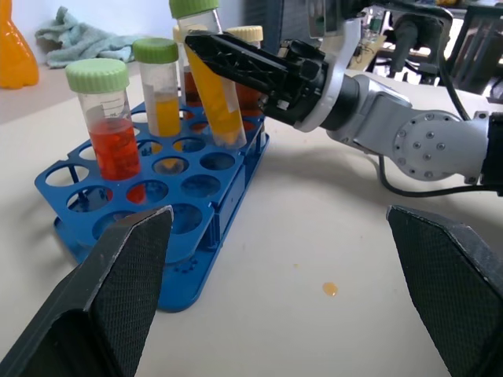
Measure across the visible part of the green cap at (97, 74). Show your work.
Actual span: about 3.3 cm
Edges: (67, 77), (128, 73)
Apparent span = sqrt((128 - 67)^2 + (77 - 73)^2) = 61 px
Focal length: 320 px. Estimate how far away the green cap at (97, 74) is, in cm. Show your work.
Depth = focal length * actual span / apparent span = 320 * 3.3 / 61 = 17.3 cm
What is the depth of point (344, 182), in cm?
30.7
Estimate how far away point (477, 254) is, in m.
0.067
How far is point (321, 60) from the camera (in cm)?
25.0
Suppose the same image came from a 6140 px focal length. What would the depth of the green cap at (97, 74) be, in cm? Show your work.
Depth = focal length * actual span / apparent span = 6140 * 3.3 / 61 = 332.2 cm
